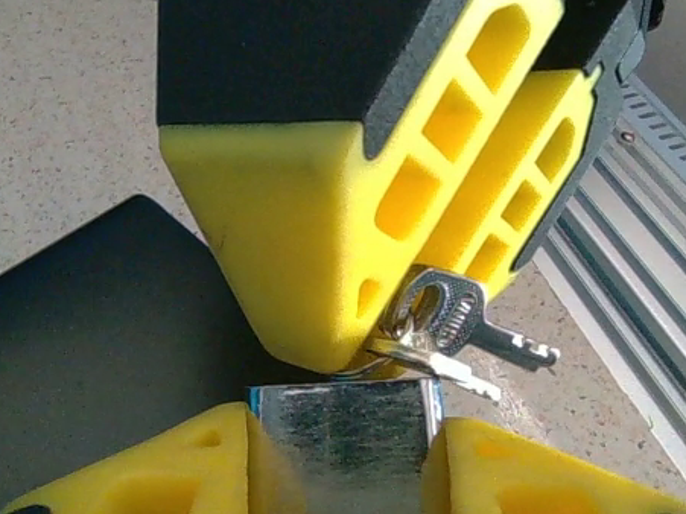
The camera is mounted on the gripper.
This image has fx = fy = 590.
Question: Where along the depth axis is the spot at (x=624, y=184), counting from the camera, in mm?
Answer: 397 mm.

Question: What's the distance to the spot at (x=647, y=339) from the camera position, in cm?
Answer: 33.7 cm.

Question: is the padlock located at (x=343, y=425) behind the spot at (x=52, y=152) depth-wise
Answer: Nope.

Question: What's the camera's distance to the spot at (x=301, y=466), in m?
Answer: 0.085 m.

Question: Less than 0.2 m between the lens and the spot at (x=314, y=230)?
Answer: Yep.

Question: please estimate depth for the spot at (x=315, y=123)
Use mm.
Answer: 64 mm.

